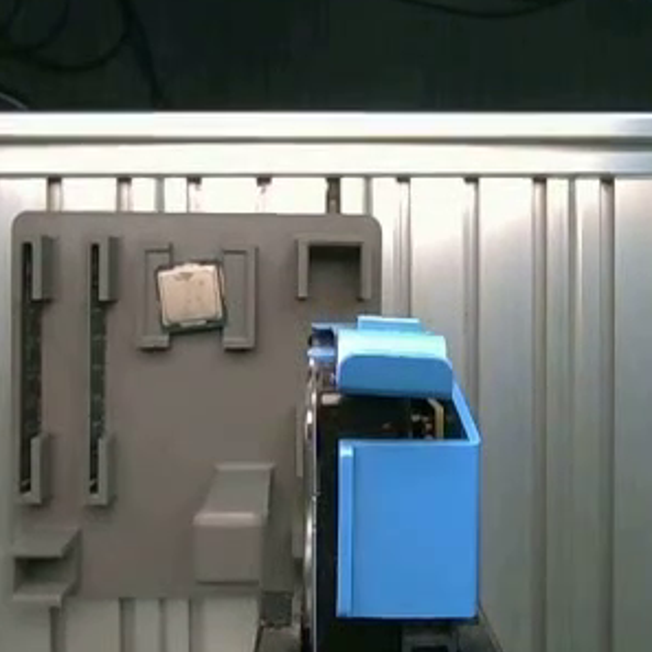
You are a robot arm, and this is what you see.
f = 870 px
From the grey parts tray at (161, 326), in which camera directions and by how much does the small chip at (189, 288) lie? Left/right, up/down, forward/back please. 1.6 cm to the right, 2.1 cm up, 0.2 cm back
I'm curious, is the small chip narrower than 2 cm? no
